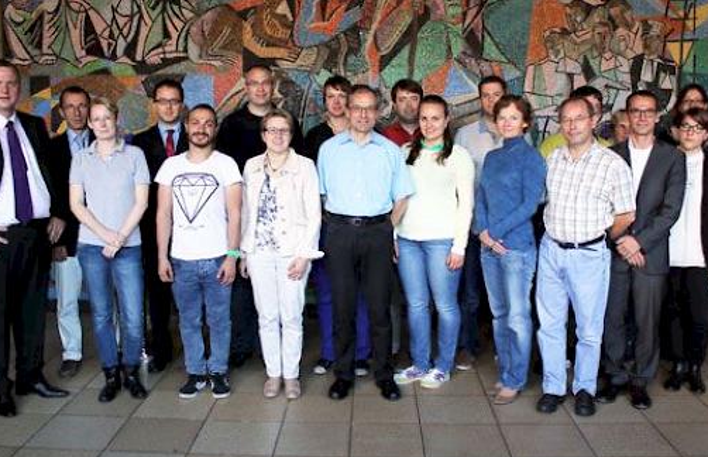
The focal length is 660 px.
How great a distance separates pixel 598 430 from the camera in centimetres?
320

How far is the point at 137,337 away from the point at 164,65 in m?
2.54

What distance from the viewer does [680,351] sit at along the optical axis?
3769 mm

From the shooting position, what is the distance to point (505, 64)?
5.21 metres

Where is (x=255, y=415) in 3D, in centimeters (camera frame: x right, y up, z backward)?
(-50, -96, -341)

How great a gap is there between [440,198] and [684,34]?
10.2 feet

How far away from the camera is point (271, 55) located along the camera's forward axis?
522 centimetres

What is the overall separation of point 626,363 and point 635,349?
372 millimetres

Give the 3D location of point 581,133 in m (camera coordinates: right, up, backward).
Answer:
(1.11, 0.46, -3.16)

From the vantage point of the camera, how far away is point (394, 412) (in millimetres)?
3417

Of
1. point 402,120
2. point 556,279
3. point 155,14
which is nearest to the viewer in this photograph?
point 556,279

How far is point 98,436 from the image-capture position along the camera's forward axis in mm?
3170

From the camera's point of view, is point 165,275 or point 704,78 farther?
point 704,78

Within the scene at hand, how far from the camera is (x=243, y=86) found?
17.3 feet

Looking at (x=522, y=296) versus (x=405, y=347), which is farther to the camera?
(x=405, y=347)

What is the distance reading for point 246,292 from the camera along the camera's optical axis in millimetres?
4115

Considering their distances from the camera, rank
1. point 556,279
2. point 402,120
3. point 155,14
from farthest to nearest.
point 155,14
point 402,120
point 556,279

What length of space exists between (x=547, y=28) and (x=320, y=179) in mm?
2724

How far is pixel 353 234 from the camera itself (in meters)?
3.44

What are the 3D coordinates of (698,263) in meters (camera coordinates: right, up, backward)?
(1.86, -0.19, -3.53)

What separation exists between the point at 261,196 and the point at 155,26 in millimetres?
2548

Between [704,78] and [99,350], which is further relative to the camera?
[704,78]

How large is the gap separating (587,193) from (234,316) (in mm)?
2201
